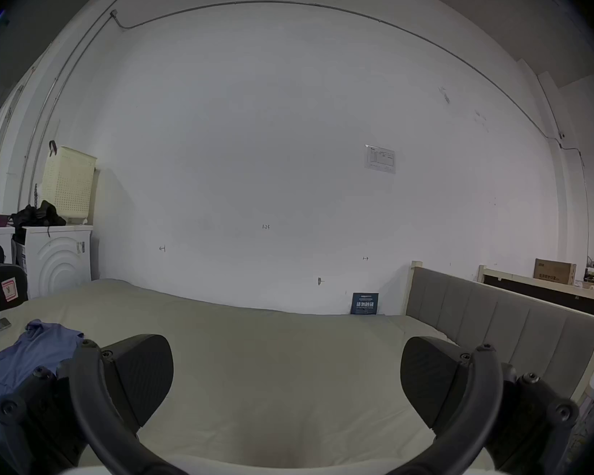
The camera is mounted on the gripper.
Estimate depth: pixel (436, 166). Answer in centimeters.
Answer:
125 centimeters
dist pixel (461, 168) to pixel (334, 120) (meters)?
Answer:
1.14 meters
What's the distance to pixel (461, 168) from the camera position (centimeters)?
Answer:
128 centimeters
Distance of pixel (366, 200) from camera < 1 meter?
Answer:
no
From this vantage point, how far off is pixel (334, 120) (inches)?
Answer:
46 inches
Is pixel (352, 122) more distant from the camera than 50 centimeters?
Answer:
yes
